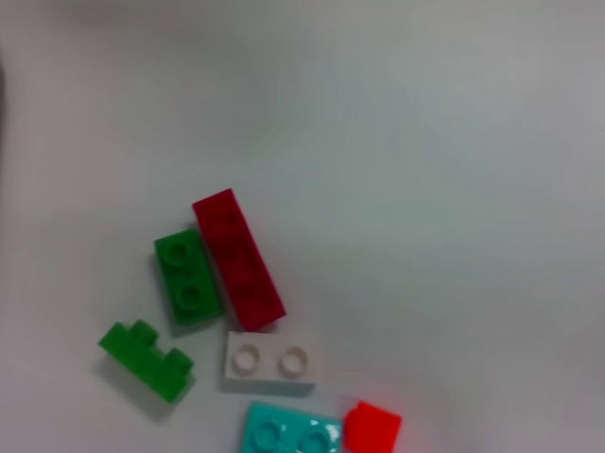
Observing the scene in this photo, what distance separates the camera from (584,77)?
21.7 centimetres

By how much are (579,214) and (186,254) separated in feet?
0.453

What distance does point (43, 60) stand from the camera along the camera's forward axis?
219 millimetres

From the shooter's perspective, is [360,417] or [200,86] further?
[200,86]

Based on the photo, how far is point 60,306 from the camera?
0.659 ft

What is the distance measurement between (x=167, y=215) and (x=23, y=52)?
8.5 cm

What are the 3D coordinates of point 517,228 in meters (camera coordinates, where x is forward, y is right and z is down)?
(0.205, 0.078, 0.000)

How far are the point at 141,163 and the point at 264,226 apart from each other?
5.1cm

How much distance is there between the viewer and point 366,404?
7.20 inches

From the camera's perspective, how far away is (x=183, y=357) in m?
0.189

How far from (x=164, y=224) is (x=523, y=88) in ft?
0.463

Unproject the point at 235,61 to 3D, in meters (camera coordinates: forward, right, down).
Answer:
(0.219, -0.023, -0.064)

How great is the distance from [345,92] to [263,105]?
0.031 m

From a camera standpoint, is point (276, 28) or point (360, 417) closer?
point (360, 417)

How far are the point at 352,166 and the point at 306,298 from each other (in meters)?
0.051

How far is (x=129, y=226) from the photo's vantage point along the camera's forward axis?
0.206m

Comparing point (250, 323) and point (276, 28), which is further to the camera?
point (276, 28)

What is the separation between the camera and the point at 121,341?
18.4 cm

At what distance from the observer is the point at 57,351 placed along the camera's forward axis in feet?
0.649

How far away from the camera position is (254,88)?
8.53 inches

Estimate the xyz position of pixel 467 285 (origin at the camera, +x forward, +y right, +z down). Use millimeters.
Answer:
(201, 59, 19)
